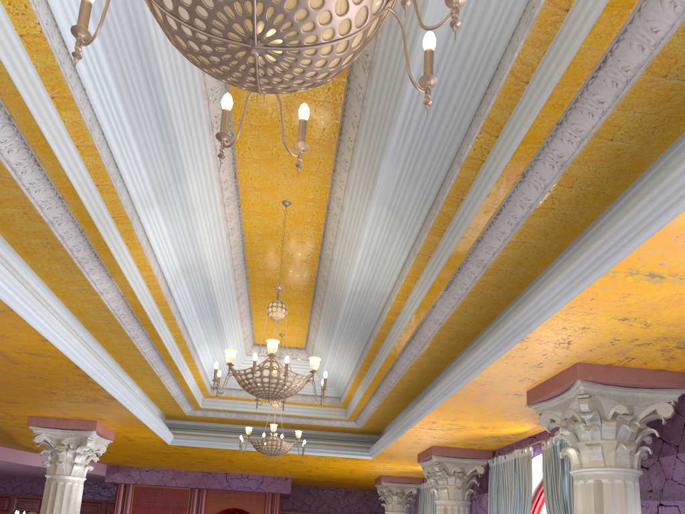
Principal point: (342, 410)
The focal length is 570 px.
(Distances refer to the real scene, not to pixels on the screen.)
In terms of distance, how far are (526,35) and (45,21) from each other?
2483 mm

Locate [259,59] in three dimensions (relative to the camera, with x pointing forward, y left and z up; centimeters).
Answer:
(157, 23, 97)

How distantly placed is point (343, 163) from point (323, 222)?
3.92 ft

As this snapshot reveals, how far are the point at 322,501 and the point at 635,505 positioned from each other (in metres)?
13.7

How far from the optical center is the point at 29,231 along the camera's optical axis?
4411mm

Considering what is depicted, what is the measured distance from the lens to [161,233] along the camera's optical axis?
5.47m

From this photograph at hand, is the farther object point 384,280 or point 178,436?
point 178,436

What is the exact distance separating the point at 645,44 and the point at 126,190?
12.2ft

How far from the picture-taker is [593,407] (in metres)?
5.08

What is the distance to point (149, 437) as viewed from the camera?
10.4m

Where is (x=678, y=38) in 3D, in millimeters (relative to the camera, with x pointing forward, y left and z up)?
(2470, -1449, 1606)

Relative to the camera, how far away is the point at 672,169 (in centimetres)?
271

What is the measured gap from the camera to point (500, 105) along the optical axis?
3303 millimetres

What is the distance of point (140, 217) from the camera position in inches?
199

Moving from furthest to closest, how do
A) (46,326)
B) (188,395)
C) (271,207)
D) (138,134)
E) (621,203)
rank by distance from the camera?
1. (188,395)
2. (271,207)
3. (46,326)
4. (138,134)
5. (621,203)

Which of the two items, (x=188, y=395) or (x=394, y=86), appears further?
(x=188, y=395)

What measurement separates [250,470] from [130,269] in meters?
9.92

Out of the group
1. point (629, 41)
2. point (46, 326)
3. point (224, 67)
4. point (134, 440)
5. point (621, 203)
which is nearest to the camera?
point (224, 67)

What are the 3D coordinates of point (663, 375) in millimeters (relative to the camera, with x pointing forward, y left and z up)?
(5089, -2855, 313)

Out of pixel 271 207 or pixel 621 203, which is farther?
pixel 271 207

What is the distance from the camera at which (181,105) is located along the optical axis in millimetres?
4054

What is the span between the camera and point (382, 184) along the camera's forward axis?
4.66m

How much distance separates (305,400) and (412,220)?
623cm
